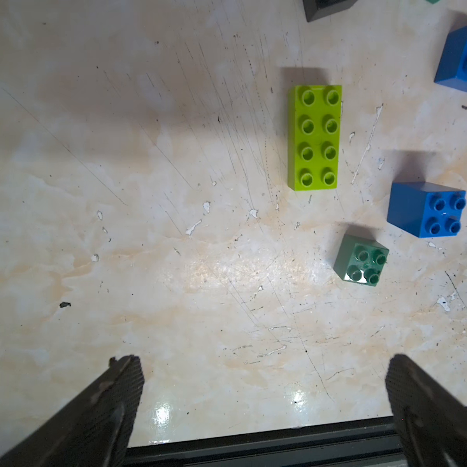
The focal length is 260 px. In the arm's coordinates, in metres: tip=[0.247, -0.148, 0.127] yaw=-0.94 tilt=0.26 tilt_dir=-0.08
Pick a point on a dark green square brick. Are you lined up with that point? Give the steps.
Dark green square brick: at (363, 255)
Where the gripper would land: (235, 249)
Gap right in the picture ≈ 0.099 m
Gap up in the picture ≈ -0.004 m
Picture right, in the arm's axes = (cos(yaw), sin(yaw)) = (cos(-0.94), sin(-0.94)) = (0.590, -0.808)
Picture up, in the arm's axes = (-sin(yaw), cos(yaw)) = (0.808, 0.590)
Move = gap right · picture right + gap up · picture up = 0.099 · (0.590, -0.808) + (-0.004) · (0.808, 0.590) = (0.055, -0.082) m
Target = tip + move = (0.247, -0.148) + (0.055, -0.082) = (0.302, -0.230) m
Distance to move = √(0.055² + (-0.082)²) = 0.099 m
Lined up (within 0.02 m)? 0.099 ≥ 0.02, so no
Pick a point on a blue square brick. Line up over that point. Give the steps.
Blue square brick: at (425, 208)
Where the gripper would land: (235, 249)
Gap right in the picture ≈ 0.131 m
Gap up in the picture ≈ 0.035 m
Picture right, in the arm's axes = (cos(yaw), sin(yaw)) = (cos(-0.94), sin(-0.94)) = (0.590, -0.808)
Picture up, in the arm's axes = (-sin(yaw), cos(yaw)) = (0.808, 0.590)
Move = gap right · picture right + gap up · picture up = 0.131 · (0.590, -0.808) + 0.035 · (0.808, 0.590) = (0.106, -0.085) m
Target = tip + move = (0.247, -0.148) + (0.106, -0.085) = (0.353, -0.233) m
Distance to move = √(0.106² + (-0.085)²) = 0.136 m
Lined up before moving (within 0.02 m)? 0.136 ≥ 0.02, so no
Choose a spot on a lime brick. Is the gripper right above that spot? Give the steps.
Lime brick: at (313, 101)
Where the gripper would land: (235, 249)
Gap right in the picture ≈ 0.050 m
Gap up in the picture ≈ 0.099 m
Picture right, in the arm's axes = (cos(yaw), sin(yaw)) = (cos(-0.94), sin(-0.94)) = (0.590, -0.808)
Picture up, in the arm's axes = (-sin(yaw), cos(yaw)) = (0.808, 0.590)
Move = gap right · picture right + gap up · picture up = 0.050 · (0.590, -0.808) + 0.099 · (0.808, 0.590) = (0.109, 0.018) m
Target = tip + move = (0.247, -0.148) + (0.109, 0.018) = (0.356, -0.130) m
Distance to move = √(0.109² + 0.018²) = 0.110 m
Lined up (within 0.02 m)? 0.110 ≥ 0.02, so no
